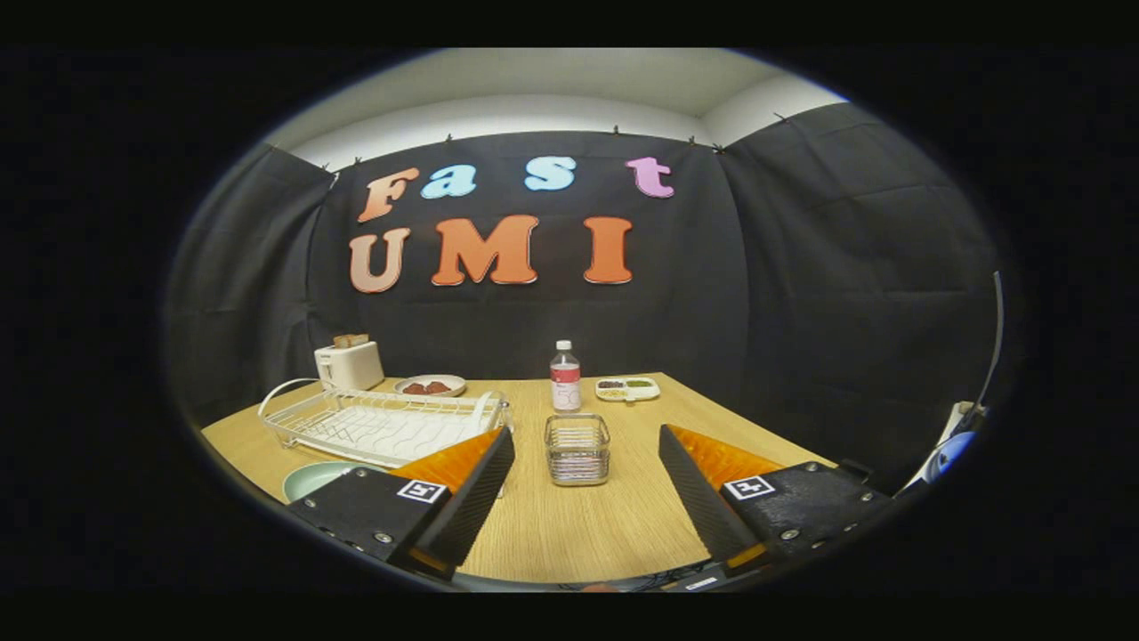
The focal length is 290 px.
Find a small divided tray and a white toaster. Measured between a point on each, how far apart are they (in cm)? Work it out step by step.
Small divided tray: at (627, 389), depth ≈ 71.0 cm
White toaster: at (350, 363), depth ≈ 57.2 cm
Gap across the image ≈ 70.7 cm
Depth gap = 71.0 - 57.2 = 13.8 cm
Total distance = sqrt(gap across the image^2 + depth gap^2) = sqrt(70.7^2 + 13.8^2) = 72.0 cm
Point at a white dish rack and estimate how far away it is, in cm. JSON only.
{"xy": [383, 425], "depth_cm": 44.9}
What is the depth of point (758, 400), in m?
0.861
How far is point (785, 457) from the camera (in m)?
0.323
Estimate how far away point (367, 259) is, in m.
0.842
